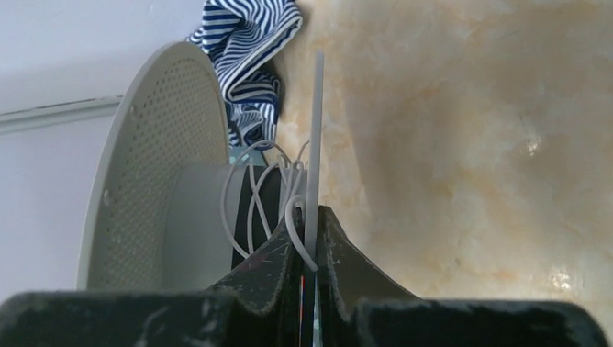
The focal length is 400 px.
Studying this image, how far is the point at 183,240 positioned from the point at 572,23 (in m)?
0.187

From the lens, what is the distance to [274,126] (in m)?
0.412

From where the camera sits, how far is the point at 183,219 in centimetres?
18.5

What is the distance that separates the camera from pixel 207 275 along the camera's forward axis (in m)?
0.187

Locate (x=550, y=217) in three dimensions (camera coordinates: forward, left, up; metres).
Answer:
(0.180, -0.114, -0.020)

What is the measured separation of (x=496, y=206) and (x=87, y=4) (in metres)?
0.371

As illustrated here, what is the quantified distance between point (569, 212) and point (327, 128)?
0.644ft

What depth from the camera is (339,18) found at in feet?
0.913

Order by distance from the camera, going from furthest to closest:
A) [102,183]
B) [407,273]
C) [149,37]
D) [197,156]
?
[149,37], [407,273], [197,156], [102,183]

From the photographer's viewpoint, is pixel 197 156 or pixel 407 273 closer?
pixel 197 156

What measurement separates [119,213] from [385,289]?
100 mm

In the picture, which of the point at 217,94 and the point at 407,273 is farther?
the point at 407,273

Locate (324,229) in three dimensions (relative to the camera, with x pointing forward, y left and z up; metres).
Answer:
(0.114, -0.005, -0.016)

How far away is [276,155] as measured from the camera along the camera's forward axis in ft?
1.425

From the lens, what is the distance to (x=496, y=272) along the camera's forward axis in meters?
0.216

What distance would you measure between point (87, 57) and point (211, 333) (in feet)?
1.858

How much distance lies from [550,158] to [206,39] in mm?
343

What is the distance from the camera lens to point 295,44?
339mm

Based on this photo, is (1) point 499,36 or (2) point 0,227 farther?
(2) point 0,227

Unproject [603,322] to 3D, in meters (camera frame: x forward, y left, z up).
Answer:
(0.172, -0.132, -0.066)

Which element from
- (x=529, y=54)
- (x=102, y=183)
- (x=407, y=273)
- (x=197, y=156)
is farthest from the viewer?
(x=407, y=273)

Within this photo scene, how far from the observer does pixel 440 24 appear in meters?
0.205

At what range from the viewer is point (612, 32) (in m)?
0.139
